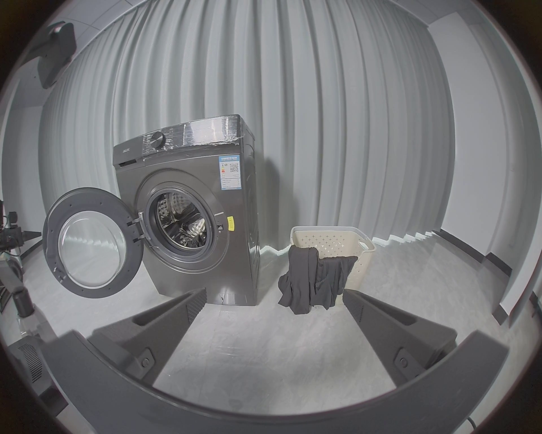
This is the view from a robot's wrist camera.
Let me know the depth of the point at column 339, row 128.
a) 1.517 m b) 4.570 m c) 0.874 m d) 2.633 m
c

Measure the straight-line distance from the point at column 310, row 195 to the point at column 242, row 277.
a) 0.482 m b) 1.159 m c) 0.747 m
c

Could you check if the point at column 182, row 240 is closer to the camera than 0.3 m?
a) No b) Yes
a

